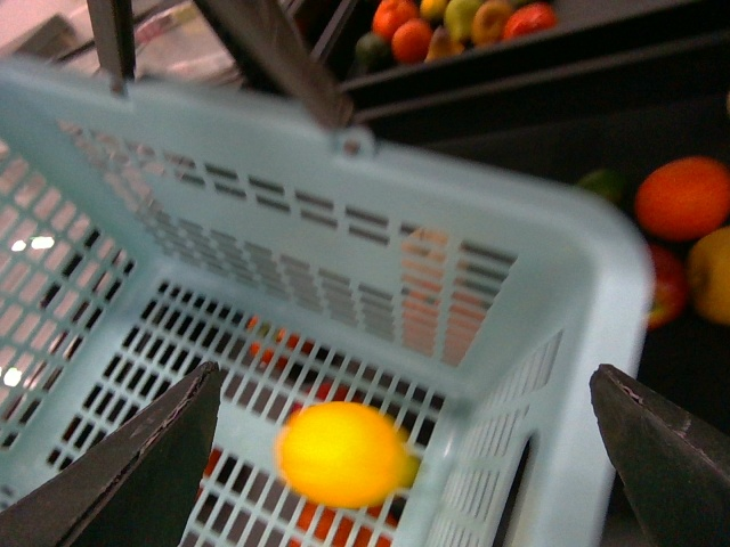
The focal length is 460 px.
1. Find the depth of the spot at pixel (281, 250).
~12.0 in
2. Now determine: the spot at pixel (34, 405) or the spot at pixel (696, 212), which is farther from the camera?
the spot at pixel (696, 212)
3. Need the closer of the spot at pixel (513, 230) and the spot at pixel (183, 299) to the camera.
the spot at pixel (513, 230)
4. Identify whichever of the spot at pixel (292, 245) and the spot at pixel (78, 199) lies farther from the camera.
the spot at pixel (78, 199)
